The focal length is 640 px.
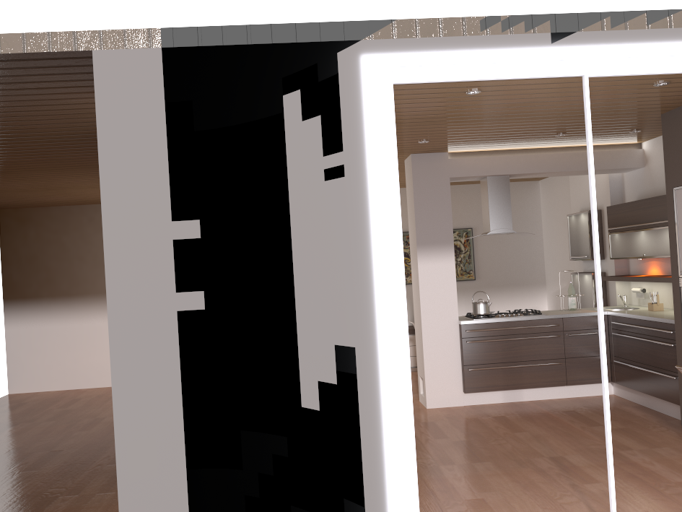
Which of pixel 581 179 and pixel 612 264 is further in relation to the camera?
pixel 581 179

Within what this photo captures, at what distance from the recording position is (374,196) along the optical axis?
3.29 meters

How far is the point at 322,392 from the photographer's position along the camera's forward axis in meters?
3.24

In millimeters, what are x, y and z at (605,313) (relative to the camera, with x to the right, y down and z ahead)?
(2814, 615, 6840)

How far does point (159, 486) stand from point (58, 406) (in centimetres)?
570

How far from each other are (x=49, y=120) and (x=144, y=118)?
171cm

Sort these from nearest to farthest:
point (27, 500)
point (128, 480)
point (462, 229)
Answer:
point (128, 480)
point (27, 500)
point (462, 229)

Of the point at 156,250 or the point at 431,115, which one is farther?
the point at 431,115

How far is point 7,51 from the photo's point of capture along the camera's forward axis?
3169 millimetres

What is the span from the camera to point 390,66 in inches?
131

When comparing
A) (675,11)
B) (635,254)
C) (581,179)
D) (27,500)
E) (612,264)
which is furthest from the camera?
(581,179)

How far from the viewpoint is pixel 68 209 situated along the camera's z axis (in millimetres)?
9393

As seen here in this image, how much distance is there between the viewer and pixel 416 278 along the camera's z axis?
273 inches

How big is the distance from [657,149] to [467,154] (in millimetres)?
1961

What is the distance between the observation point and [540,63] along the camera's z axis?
339cm

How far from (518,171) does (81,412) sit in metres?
5.77

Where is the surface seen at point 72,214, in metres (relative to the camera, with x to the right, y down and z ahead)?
(-3.95, -0.61, 9.40)

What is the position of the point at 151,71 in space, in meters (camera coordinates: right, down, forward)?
(-0.95, -0.93, 3.22)

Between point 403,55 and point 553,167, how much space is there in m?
4.10

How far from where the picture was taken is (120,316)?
10.4ft

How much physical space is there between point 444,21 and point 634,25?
1.02 meters

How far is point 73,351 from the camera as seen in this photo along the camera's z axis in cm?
935
